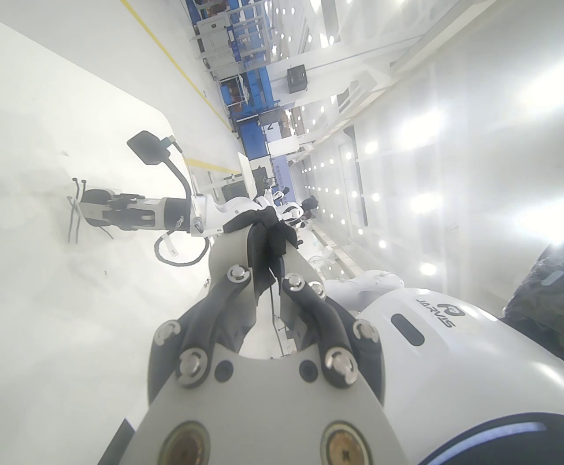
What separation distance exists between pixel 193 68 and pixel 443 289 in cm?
686.6

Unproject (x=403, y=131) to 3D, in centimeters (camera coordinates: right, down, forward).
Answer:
(308.3, -231.6, 456.9)

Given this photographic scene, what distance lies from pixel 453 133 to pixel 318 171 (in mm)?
3958

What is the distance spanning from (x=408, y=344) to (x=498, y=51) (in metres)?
5.069

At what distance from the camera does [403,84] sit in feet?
14.394

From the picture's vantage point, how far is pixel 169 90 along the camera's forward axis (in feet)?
7.957

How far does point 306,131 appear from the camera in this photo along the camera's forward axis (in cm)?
706.5

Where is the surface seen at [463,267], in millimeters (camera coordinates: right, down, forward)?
(3872, 744, 3961)

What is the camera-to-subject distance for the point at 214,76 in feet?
16.357

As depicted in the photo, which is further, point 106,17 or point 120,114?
point 106,17

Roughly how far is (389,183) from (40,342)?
618.4 centimetres

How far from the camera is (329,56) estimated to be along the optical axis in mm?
4821

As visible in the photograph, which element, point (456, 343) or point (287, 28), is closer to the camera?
point (456, 343)

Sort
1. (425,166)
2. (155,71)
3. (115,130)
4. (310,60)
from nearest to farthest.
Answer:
(115,130) → (155,71) → (425,166) → (310,60)

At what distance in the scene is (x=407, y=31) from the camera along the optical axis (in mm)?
4010

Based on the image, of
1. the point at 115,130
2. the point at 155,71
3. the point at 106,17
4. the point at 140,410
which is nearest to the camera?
the point at 140,410

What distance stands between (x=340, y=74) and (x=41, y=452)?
22.157 feet

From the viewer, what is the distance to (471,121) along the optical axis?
11.177ft

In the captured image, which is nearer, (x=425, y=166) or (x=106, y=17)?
(x=106, y=17)

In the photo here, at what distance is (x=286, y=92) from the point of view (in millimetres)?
5267

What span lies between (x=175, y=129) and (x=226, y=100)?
3.922 meters

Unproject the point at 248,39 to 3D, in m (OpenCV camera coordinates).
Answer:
(-0.523, -4.440, 4.561)

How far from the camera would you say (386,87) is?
15.798ft
